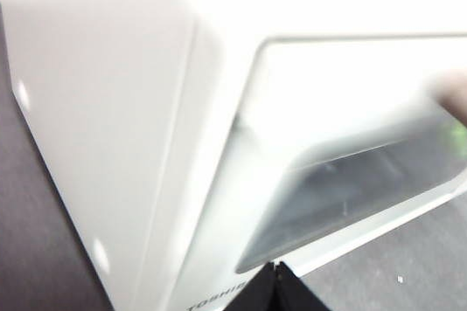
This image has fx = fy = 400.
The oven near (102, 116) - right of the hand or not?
no
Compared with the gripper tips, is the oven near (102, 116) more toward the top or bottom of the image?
top
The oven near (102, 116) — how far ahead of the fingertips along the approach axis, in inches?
~1.3 inches
